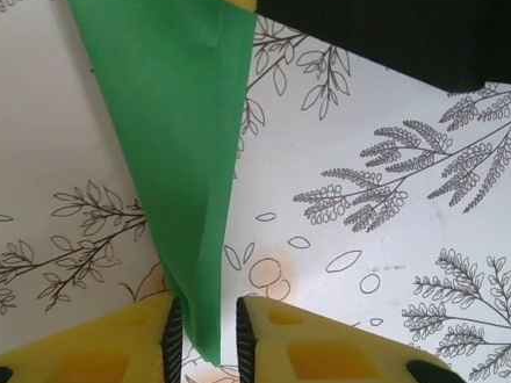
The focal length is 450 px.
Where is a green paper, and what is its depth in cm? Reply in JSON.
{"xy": [167, 45], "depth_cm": 10.3}
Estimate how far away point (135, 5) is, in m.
0.101
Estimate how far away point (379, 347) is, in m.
0.068
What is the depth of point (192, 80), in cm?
10.5
